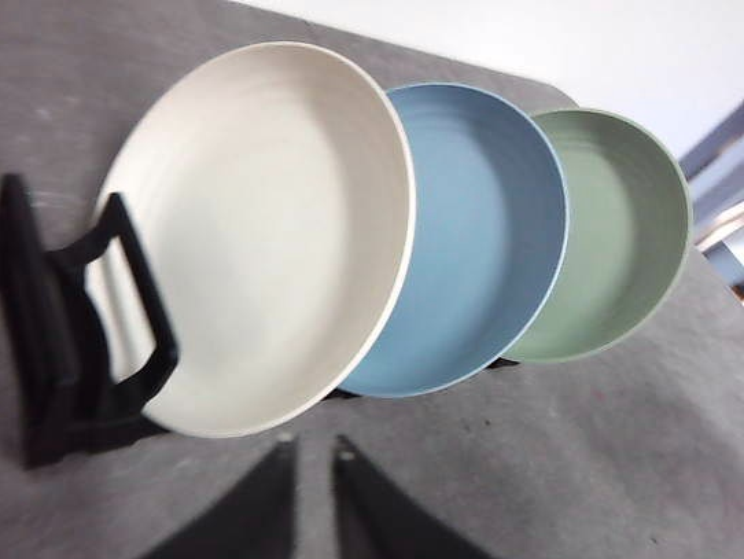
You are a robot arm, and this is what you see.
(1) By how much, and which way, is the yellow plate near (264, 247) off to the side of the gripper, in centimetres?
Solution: 2.8 cm left or so.
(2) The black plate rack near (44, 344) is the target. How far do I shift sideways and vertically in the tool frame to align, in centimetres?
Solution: Shift 11.3 cm left and 2.5 cm down.
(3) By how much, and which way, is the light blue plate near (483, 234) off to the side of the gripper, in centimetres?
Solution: 10.2 cm right or so.
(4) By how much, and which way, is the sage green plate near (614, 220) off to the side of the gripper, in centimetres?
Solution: 22.5 cm right or so.
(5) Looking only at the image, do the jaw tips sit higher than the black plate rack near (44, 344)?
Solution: No.
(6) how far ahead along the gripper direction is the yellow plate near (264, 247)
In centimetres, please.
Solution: About 21.6 cm.
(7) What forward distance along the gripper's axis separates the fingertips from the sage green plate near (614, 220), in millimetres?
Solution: About 356 mm, forward only.
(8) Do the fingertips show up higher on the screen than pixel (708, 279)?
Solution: No.
